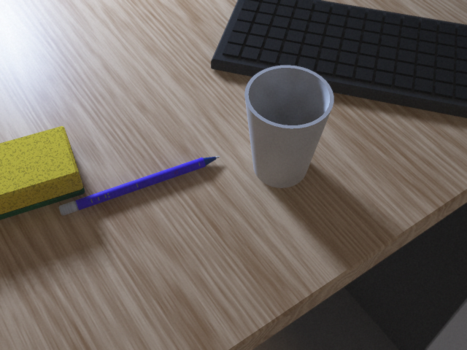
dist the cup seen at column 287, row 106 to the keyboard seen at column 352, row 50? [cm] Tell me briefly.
They're about 14 cm apart.

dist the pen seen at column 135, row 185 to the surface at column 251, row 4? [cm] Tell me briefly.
They're about 26 cm apart.

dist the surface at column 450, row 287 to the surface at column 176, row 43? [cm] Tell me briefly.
They're about 69 cm apart.

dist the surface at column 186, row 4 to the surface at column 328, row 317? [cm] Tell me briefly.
They're about 90 cm apart.

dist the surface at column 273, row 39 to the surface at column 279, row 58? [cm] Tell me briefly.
They're about 3 cm apart.

